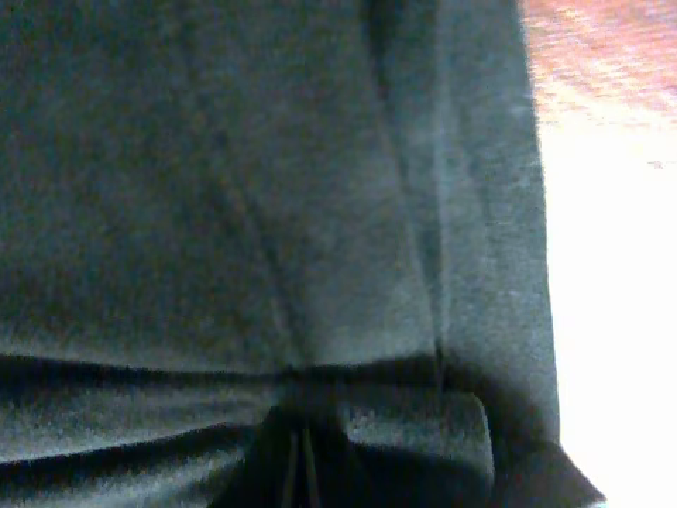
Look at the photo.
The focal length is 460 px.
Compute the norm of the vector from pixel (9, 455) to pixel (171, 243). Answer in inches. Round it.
3

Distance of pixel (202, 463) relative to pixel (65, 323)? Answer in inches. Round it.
2

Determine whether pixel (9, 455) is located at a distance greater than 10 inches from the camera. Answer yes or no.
No

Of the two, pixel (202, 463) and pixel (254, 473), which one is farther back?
pixel (202, 463)

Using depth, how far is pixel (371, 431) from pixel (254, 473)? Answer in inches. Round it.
2

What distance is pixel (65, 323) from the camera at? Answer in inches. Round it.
4

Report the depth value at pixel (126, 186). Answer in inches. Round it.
4

